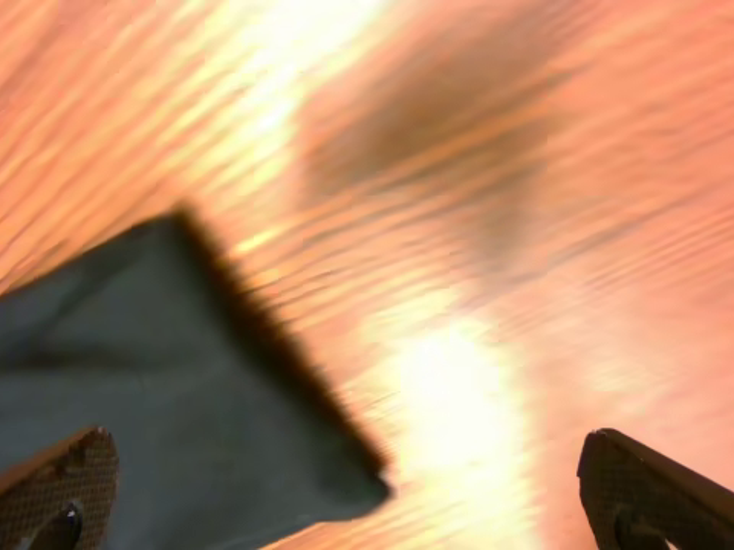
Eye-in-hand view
Q1. What's the camera depth reading for the point at x=717, y=511 in centimetres? Format: JSON
A1. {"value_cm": 6.4}

Q2. Is it the case that the point at x=324, y=434 lies farther from the camera than the point at x=713, y=66? Format: JSON
A2. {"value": true}

Q3. How far into the scene is the point at x=331, y=203, counting from the camera in centimetres? Format: JSON
A3. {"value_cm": 21.5}

Q4. What's the range from the camera to the point at x=357, y=46 in centimetres? Format: JSON
A4. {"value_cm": 18.7}

Q5. Determine whether the point at x=109, y=358 or the point at x=713, y=86 is closer to the camera. Format: JSON
A5. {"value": "point at x=713, y=86"}

